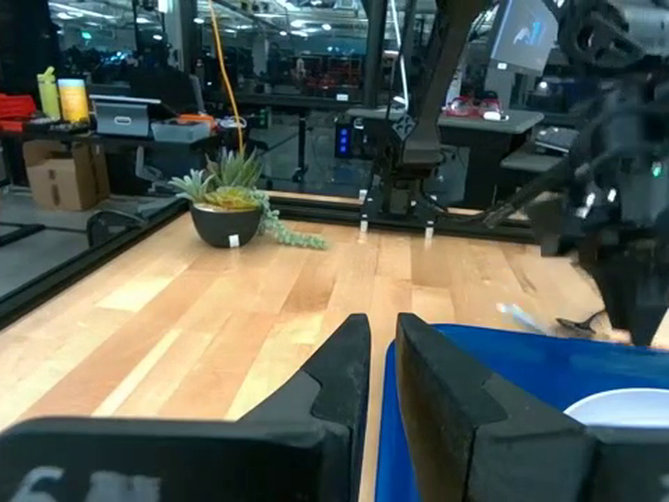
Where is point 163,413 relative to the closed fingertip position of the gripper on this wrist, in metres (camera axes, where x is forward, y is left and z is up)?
(0.233, 0.141, -0.104)

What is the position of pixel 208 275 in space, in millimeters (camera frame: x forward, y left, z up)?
(570, 159, -31)

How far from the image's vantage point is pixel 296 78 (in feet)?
11.769

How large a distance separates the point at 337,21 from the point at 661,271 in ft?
11.838

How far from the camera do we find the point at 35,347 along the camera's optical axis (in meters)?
0.407

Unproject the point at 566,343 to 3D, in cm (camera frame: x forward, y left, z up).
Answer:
(42.5, -22.1, -8.8)

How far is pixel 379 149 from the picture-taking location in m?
0.744

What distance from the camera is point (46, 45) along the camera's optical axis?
293.2 cm

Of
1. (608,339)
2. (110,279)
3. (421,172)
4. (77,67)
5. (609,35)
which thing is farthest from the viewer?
(77,67)

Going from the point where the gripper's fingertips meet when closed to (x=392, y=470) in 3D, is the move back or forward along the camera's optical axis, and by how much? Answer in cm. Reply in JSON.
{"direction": "forward", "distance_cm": 18.7}

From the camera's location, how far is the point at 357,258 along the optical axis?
65.0cm

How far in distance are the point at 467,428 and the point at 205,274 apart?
0.545m

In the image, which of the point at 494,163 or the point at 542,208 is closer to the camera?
the point at 542,208

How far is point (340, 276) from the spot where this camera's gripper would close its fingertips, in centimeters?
48.2

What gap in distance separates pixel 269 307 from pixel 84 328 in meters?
0.185

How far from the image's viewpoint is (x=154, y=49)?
132.23 inches

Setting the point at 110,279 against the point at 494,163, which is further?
the point at 494,163

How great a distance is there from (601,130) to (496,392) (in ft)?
1.240

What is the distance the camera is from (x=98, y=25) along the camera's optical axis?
10.725 ft

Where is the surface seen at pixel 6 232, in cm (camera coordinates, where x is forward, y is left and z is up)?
(277.0, 202.2, 11.5)

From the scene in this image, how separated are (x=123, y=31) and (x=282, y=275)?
3494 millimetres

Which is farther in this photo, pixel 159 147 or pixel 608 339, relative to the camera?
pixel 159 147

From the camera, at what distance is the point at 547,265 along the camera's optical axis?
2.203ft

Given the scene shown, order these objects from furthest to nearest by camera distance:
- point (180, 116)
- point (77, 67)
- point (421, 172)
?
point (77, 67)
point (180, 116)
point (421, 172)

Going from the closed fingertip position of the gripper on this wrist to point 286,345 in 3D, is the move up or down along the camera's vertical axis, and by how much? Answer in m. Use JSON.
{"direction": "down", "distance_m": 0.071}

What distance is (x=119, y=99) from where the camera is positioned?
1912 mm

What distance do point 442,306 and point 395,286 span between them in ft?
0.224
